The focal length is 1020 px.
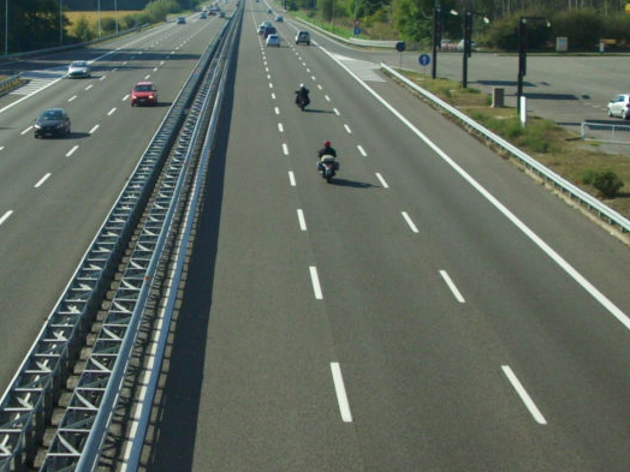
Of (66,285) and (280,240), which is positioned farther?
(280,240)

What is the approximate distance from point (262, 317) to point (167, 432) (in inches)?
238

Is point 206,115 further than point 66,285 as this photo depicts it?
Yes

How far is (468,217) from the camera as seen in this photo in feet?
104

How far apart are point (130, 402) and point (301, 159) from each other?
85.3 feet

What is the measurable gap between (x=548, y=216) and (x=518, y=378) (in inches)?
576

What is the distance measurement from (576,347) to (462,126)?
31174mm

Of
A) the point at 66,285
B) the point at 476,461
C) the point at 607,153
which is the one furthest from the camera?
the point at 607,153

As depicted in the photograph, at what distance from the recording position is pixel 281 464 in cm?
1450

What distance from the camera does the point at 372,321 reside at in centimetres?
2132

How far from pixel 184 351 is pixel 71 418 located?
14.0 feet

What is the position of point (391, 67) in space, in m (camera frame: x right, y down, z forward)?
(5.83, -12.99, 79.29)

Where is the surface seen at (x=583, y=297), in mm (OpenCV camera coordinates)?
(5979, 1351, 23848)

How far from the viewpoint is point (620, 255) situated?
27793 millimetres

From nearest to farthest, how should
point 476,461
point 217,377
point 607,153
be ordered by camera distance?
point 476,461
point 217,377
point 607,153

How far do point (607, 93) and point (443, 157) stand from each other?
1276 inches

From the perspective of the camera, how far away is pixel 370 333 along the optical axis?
67.4 ft

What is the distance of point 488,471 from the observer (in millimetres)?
14577

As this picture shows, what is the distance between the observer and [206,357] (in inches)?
743

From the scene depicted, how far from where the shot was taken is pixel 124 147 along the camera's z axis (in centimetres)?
4367

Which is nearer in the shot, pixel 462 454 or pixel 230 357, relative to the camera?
pixel 462 454

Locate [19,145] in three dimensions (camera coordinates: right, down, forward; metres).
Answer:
(-13.04, -3.96, 44.11)

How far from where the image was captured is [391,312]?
72.1 ft
